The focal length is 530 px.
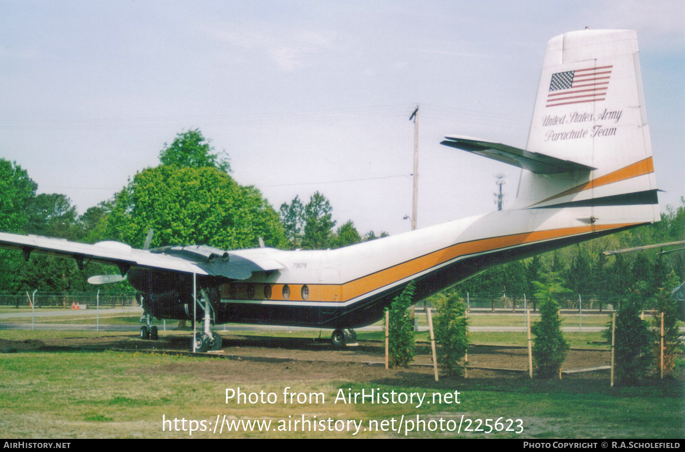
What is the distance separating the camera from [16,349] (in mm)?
17594

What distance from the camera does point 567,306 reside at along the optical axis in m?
42.2

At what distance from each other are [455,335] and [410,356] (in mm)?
1784

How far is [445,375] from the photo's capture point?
12.2 metres

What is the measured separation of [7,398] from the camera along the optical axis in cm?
966

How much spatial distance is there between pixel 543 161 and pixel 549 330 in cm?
381

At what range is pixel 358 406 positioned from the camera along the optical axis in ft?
30.0

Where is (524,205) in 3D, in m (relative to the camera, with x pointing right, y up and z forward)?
(4.72, 0.52, 13.65)

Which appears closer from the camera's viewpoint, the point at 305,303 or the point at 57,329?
the point at 305,303

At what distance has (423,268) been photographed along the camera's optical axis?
15.9m

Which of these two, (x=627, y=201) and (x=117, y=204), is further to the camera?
(x=117, y=204)

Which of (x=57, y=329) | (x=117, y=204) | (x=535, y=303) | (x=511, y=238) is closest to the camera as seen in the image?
(x=511, y=238)

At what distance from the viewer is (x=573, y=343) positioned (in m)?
20.9

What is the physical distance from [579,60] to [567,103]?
993 millimetres

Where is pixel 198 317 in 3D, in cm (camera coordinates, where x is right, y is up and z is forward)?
(-539, -341, 1972)

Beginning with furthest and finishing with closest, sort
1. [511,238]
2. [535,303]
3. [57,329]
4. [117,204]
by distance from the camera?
1. [535,303]
2. [117,204]
3. [57,329]
4. [511,238]

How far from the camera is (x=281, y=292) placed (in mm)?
18625

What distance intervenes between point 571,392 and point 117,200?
3349cm

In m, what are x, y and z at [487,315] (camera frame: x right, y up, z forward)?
(11.88, -7.35, 43.09)

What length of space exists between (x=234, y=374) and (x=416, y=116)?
56.0 feet

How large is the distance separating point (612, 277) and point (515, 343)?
30043 millimetres

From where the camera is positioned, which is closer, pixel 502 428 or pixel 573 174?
pixel 502 428

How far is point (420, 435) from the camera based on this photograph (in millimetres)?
7051
